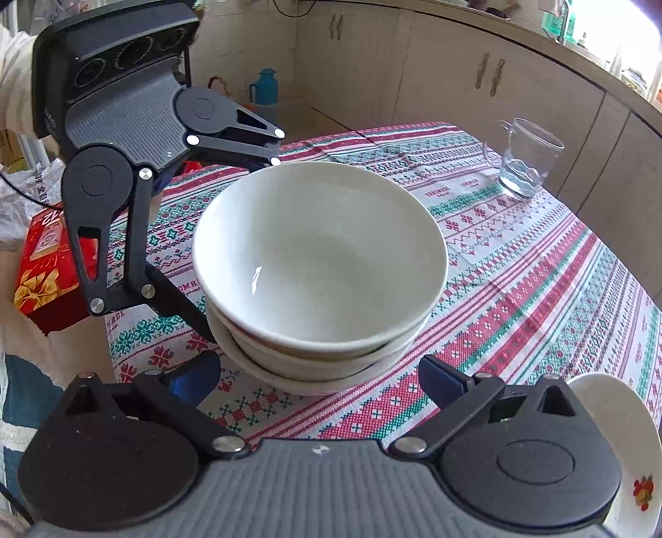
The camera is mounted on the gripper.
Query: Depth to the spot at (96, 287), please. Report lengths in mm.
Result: 117 mm
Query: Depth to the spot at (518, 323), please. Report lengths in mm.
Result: 219 mm
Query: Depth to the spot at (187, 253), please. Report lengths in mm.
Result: 241 mm
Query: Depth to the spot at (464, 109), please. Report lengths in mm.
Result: 862 mm
